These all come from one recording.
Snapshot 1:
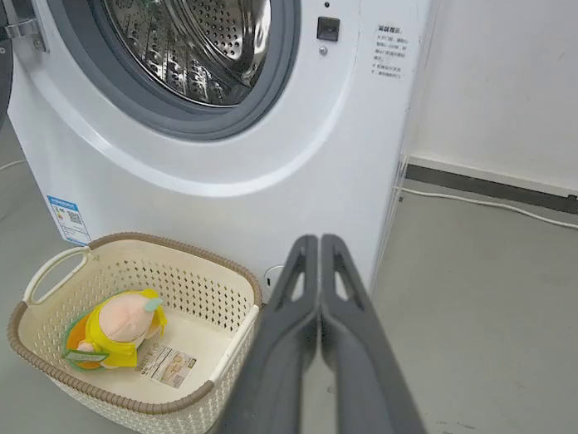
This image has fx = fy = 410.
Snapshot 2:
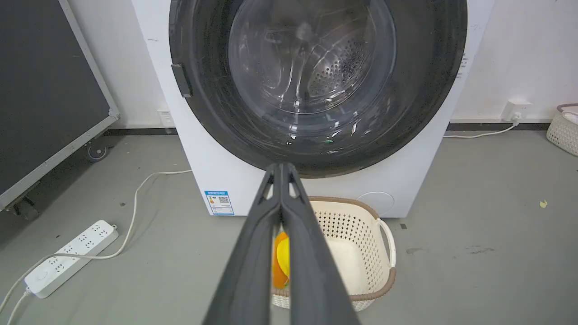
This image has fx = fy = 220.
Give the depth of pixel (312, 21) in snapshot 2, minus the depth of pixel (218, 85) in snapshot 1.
-20.0 centimeters.

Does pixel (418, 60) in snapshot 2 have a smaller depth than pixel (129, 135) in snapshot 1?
Yep.

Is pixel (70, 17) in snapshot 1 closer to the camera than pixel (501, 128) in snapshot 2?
Yep.

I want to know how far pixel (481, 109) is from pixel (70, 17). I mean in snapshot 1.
79.1 centimeters.

